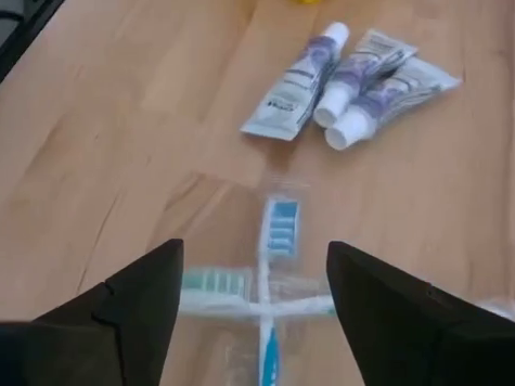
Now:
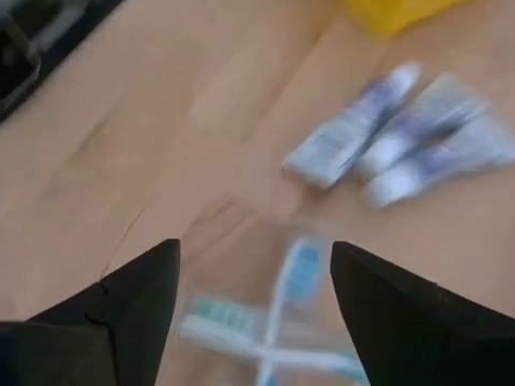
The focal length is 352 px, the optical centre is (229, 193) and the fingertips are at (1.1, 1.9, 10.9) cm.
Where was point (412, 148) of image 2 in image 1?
[359, 93]
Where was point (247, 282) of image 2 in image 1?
[231, 246]
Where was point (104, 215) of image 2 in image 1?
[75, 215]
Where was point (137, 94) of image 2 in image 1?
[85, 97]
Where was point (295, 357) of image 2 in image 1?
[291, 307]
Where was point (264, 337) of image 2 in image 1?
[257, 296]
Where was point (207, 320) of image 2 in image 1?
[201, 291]
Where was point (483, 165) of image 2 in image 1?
[423, 98]
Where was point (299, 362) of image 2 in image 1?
[295, 311]
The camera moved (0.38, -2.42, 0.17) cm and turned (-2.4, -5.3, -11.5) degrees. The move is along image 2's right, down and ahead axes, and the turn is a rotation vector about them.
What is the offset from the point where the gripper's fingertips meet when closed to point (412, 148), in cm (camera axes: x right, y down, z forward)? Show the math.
Same point in image 1: (359, 93)
Lens distortion: small
With the camera's turn undone = (359, 93) rotated by (2.4, 5.3, 11.5) degrees = (419, 105)
Parallax in y = 105 - 148 = -43 px
Pixels from centre = 105 - 193 = -88 px
Depth = (focal length * move down - pixels from centre * move ahead) / parallax = (352 * (-2.42) - (-88) * 0.17) / (-43) = (-851.84 - (-14.96)) / (-43) = -836.88 / (-43) = 19.5 cm
Right of the camera = (x - centre x) * depth / focal length = (412 - 229) * 19.5 / 352 = 10.1 cm
Down from the camera = (y - centre y) * depth / focal length = (148 - 193) * 19.5 / 352 = -2.5 cm
From the fingertips = (right, down, depth) - fingertips = (10.1, -2.5, 19.5) - (1.1, 1.9, 10.9) = (9.0, -4.4, 8.6) cm
Would closing now pinch that exact spot? no
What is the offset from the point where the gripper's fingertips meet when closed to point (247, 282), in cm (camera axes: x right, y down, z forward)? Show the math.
Same point in image 1: (231, 246)
Lens distortion: small
With the camera's turn undone = (231, 246) rotated by (2.4, 5.3, 11.5) degrees = (254, 234)
Parallax in y = 234 - 282 = -48 px
Pixels from centre = 234 - 193 = 41 px
Depth = (focal length * move down - pixels from centre * move ahead) / parallax = (352 * (-2.42) - 41 * 0.17) / (-48) = (-851.84 - 6.97) / (-48) = -858.81 / (-48) = 17.9 cm
Right of the camera = (x - centre x) * depth / focal length = (247 - 229) * 17.9 / 352 = 0.9 cm
Down from the camera = (y - centre y) * depth / focal length = (282 - 193) * 17.9 / 352 = 4.5 cm
From the fingertips = (right, down, depth) - fingertips = (0.9, 4.5, 17.9) - (1.1, 1.9, 10.9) = (-0.2, 2.6, 7.0) cm
Would closing now pinch that exact spot? no
